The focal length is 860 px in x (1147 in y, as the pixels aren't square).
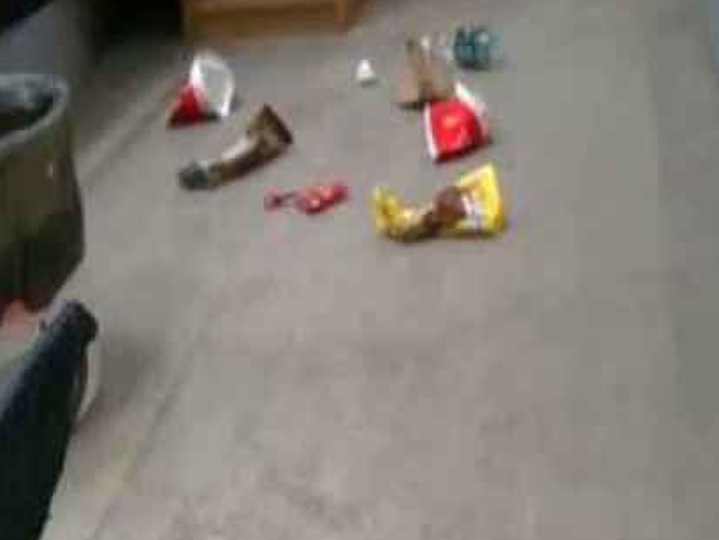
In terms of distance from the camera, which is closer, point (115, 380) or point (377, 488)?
point (377, 488)

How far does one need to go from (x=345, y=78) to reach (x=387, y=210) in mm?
608

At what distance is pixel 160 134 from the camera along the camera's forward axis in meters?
1.642

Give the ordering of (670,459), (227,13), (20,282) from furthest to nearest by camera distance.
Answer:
(227,13) > (20,282) > (670,459)

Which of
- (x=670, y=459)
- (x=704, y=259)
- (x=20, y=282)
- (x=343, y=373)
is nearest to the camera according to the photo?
(x=670, y=459)

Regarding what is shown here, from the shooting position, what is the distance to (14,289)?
0.856 metres

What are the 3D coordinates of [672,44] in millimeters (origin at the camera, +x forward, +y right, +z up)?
(1678, 607, 326)

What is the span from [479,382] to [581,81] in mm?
797

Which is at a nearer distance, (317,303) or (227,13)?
(317,303)

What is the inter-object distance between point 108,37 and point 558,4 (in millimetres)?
1075

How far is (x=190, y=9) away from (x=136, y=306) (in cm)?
105.4

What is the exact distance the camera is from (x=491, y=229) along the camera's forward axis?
1.176m

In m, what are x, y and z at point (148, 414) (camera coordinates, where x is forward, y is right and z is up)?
(0.958, -0.233, -0.121)

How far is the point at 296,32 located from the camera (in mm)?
2034

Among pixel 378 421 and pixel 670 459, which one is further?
pixel 378 421

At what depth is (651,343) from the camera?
3.056ft

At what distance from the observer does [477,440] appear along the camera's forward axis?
848 mm

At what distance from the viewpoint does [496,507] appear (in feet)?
2.529

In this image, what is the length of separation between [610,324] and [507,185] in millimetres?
355

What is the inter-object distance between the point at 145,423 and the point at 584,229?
0.599 m

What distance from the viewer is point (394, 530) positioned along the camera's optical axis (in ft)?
2.509

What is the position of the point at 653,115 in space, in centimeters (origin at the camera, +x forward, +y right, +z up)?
(142.8, 48.7, 19.1)

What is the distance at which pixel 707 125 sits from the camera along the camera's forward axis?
1.374 meters
